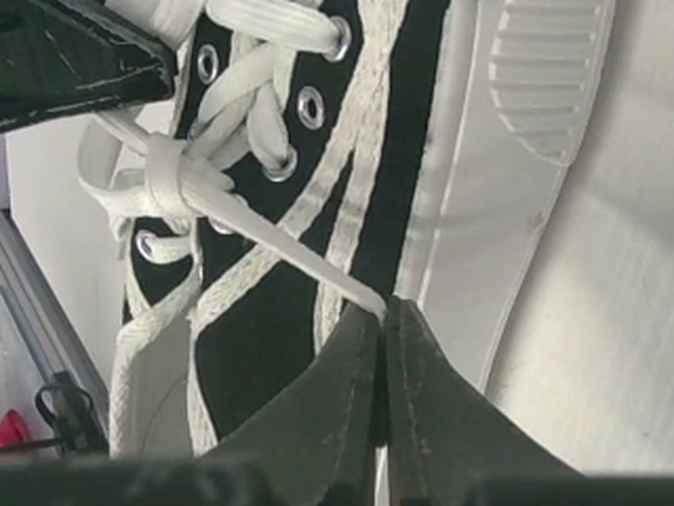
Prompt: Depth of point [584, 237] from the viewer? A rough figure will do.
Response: It's roughly 17 centimeters from the lens.

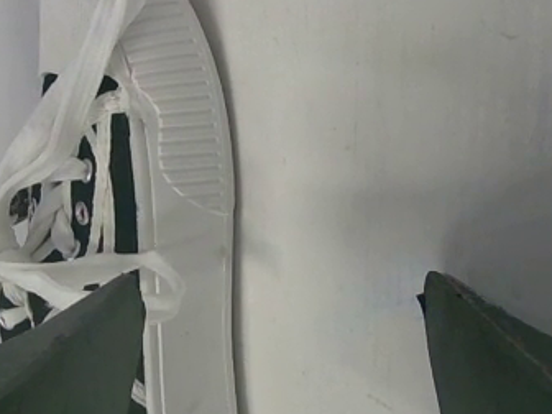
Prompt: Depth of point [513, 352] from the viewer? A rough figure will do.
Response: It's roughly 9 centimeters from the lens.

